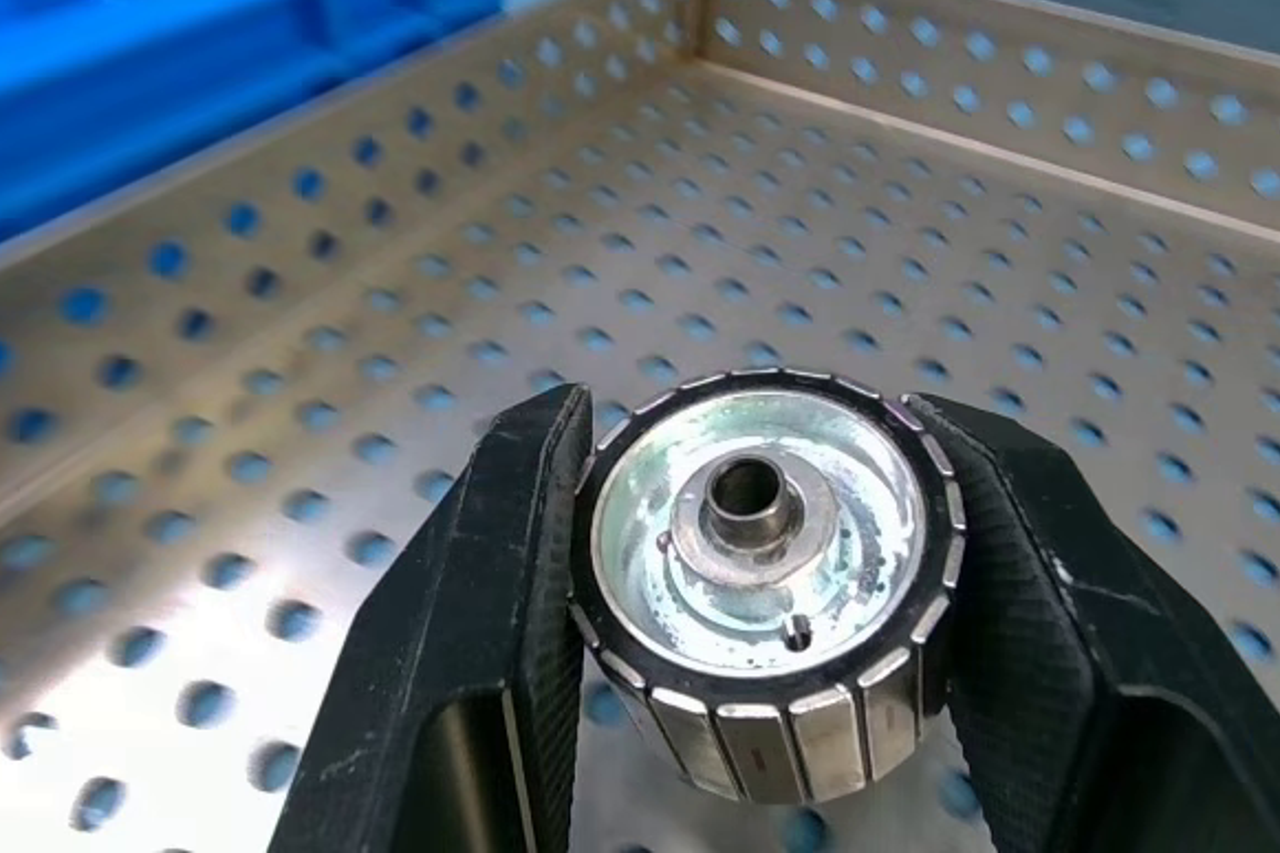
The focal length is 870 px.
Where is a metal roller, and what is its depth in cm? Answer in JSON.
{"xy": [769, 516], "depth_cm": 7.7}
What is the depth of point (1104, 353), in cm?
17.7
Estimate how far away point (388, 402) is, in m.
0.162
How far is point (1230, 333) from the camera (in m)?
0.183
